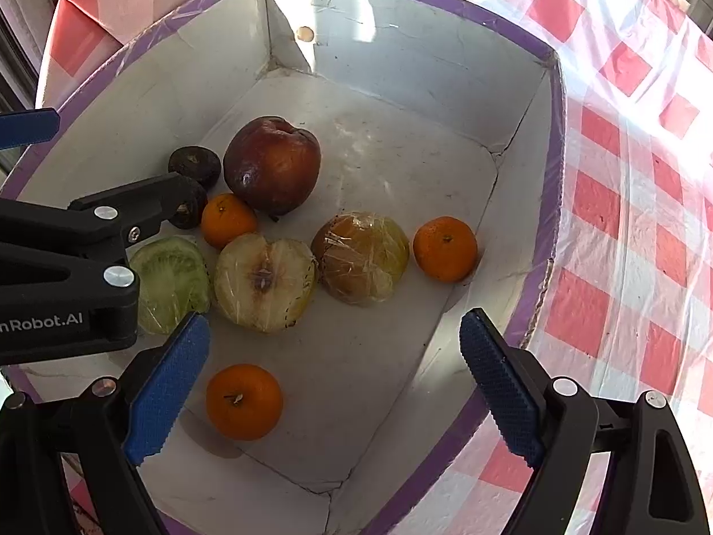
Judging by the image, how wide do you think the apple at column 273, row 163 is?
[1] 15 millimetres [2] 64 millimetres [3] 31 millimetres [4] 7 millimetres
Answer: 2
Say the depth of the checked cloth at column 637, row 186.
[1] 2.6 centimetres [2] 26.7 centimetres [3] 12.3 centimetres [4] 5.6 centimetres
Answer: 2
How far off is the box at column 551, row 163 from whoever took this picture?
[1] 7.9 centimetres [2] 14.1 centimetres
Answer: 2
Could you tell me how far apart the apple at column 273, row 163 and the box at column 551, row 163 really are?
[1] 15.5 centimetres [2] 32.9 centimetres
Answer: 1
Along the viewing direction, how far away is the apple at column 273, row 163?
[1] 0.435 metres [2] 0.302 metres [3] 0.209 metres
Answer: 3
